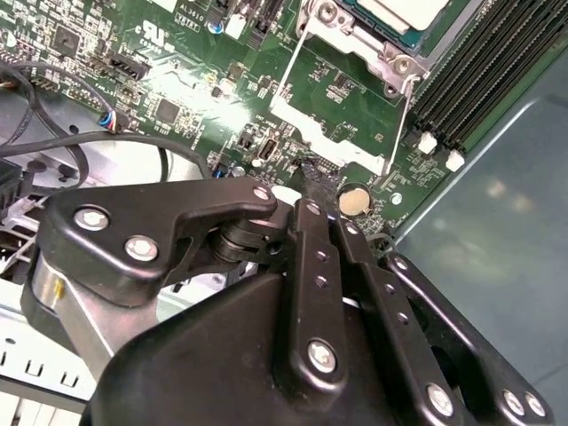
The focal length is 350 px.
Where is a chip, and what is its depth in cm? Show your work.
Position in the image: (166, 113)
Endpoints: (158, 107), (177, 117)
Span in the image = √((177 - 158)² + (117 - 107)²) = 21 px
Physical span ≈ 1.2 cm
Depth = focal length × physical span / span in the image = 350 × 1.2 / 21 = 20.0 cm
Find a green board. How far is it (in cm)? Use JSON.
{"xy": [190, 58], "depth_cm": 18.2}
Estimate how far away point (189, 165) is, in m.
0.230
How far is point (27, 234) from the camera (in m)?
0.189
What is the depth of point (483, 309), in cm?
15.5
